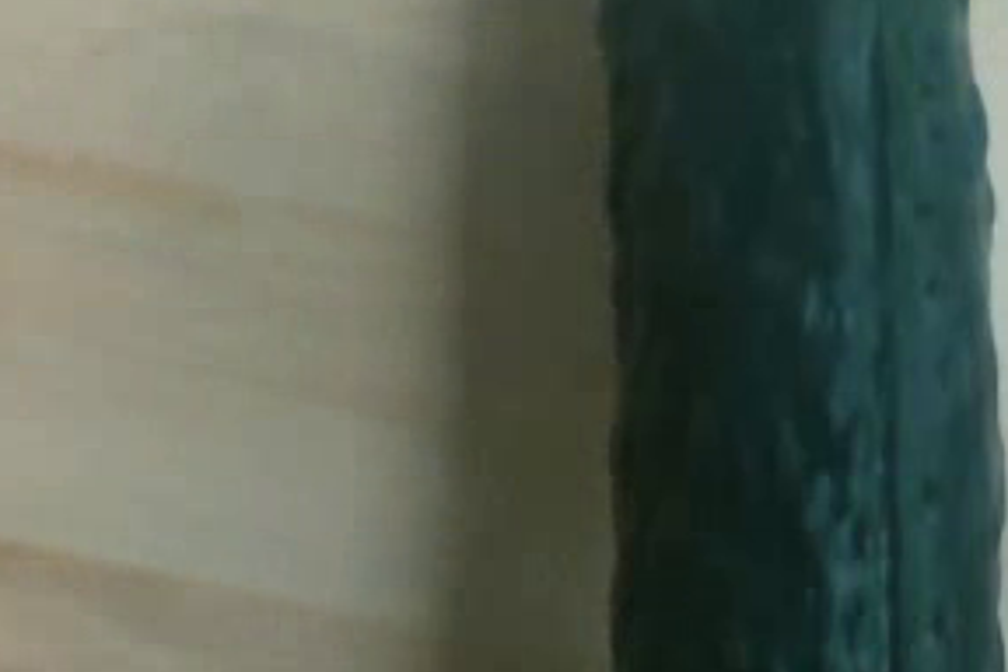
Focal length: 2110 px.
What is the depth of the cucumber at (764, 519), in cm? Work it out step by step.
Actual size ≈ 3.1 cm
Endpoints: (618, 522), (1003, 516)
Size in pixels = √((1003 - 618)² + (522 - 516)²) = 385 px
Distance from the camera = focal length × actual size / size in pixels = 2110 × 3.1 / 385 = 17.0 cm
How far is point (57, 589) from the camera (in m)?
0.24
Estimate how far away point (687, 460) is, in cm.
16.8
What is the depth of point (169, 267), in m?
0.24
